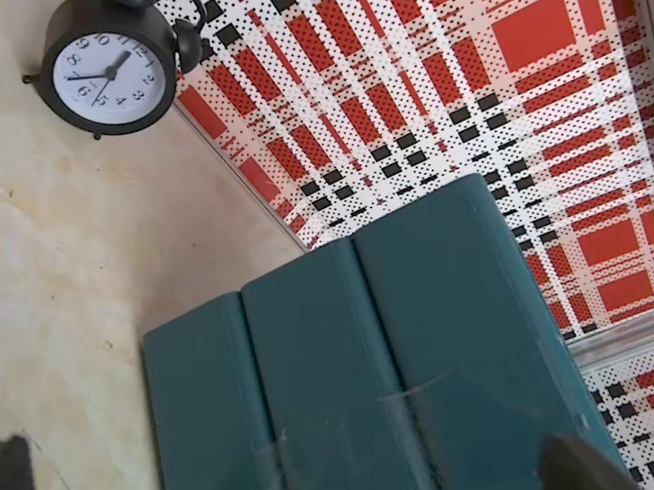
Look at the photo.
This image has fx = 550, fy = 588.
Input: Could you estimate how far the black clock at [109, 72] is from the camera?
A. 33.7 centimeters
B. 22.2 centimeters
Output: A
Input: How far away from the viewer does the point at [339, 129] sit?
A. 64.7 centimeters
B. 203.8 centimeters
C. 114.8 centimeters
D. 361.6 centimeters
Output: A
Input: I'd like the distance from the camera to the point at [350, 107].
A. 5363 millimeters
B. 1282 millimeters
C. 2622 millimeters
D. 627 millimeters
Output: D
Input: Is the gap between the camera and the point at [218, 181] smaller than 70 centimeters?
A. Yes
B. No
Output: A
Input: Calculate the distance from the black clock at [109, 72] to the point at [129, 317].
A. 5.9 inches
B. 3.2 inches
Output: A
